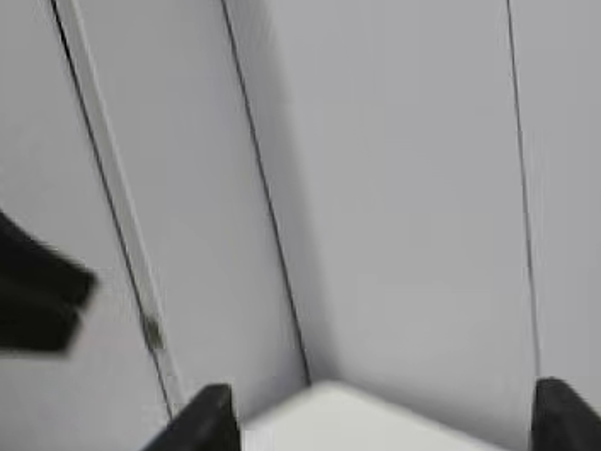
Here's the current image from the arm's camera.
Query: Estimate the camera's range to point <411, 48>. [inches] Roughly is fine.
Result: Around 30 in
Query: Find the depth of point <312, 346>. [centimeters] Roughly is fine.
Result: Around 111 cm
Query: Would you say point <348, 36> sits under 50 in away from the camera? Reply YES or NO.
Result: YES
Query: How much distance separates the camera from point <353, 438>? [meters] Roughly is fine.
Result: Around 0.98 m
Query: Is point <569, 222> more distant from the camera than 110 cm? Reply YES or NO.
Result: NO
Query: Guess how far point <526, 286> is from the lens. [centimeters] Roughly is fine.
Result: Around 75 cm
